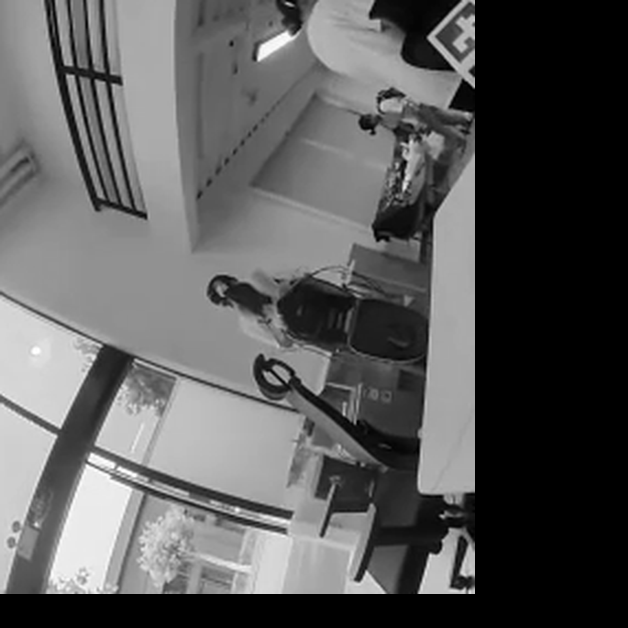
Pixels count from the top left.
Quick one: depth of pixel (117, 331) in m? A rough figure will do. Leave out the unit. 3.2
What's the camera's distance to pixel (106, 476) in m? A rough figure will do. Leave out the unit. 2.9
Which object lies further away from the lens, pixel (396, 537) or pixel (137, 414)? pixel (137, 414)
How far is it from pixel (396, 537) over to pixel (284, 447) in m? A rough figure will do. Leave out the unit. 2.2
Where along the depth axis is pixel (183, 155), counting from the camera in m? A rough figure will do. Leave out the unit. 2.6
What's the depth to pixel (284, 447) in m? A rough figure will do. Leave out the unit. 2.9
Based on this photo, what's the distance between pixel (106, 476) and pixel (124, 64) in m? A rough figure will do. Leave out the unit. 3.1
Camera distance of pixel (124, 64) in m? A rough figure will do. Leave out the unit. 2.1
